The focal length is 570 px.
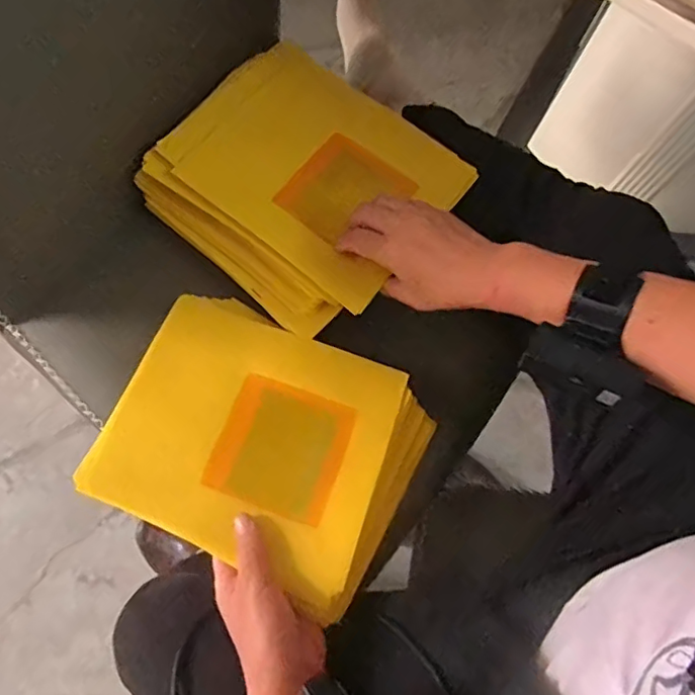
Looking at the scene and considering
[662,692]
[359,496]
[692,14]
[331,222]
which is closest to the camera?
[662,692]

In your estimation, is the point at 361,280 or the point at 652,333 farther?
the point at 361,280

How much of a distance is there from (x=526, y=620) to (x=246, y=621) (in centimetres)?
18.8

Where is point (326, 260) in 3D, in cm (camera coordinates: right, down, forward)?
(-2.0, -7.9, 51.3)

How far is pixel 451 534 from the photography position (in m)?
0.52

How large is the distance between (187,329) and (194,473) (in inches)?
5.00

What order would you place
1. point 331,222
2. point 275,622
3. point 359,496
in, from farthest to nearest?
point 331,222 > point 359,496 > point 275,622

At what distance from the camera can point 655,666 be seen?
250mm

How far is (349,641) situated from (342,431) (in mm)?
155

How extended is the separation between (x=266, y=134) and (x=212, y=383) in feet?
0.82

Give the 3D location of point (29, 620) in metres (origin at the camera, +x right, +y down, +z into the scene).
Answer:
(-0.475, 0.406, 0.858)

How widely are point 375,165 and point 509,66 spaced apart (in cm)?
93.2

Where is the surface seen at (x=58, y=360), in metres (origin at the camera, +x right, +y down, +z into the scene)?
(-0.273, 0.012, 0.526)

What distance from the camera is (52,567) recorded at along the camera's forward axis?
2.949 ft

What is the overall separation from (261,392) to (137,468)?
0.12 metres

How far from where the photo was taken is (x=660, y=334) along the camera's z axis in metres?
0.37

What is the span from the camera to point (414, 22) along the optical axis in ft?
4.27

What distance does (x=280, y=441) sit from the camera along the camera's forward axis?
48.9 centimetres

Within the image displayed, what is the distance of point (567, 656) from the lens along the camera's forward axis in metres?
0.32

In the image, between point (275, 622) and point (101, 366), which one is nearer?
point (275, 622)

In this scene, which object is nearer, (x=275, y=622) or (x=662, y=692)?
(x=662, y=692)

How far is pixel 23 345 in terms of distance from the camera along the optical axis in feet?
1.74

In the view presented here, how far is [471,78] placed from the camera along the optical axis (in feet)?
4.38
